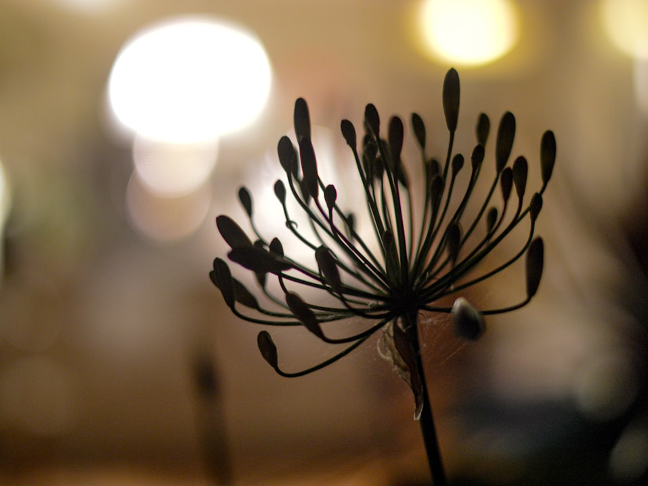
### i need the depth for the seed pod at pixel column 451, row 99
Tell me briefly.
Close to 23.5 centimetres.

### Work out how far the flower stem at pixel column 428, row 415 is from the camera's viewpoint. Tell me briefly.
About 21.8 centimetres.

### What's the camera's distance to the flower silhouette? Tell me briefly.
23.0 centimetres.

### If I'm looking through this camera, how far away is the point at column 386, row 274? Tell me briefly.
Looks like 23.0 centimetres.

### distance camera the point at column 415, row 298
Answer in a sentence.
Its depth is about 23.1 centimetres.

